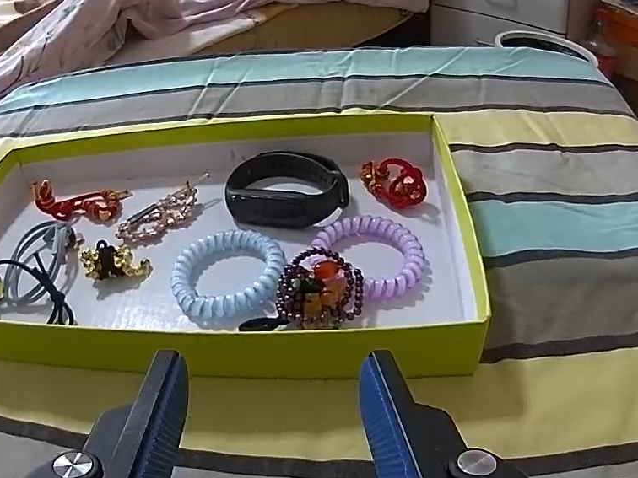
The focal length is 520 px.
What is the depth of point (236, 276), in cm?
24.7
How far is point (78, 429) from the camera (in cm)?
19.5
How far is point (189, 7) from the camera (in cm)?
92.3
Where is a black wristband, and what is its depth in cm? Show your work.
Position in the image: (252, 204)
Edges: (225, 189), (348, 189)
Apparent size = 348 - 225 = 123 px
Actual size ~ 6.4 cm
Depth = focal length * actual size / apparent size = 520 * 6.4 / 123 = 27.1 cm
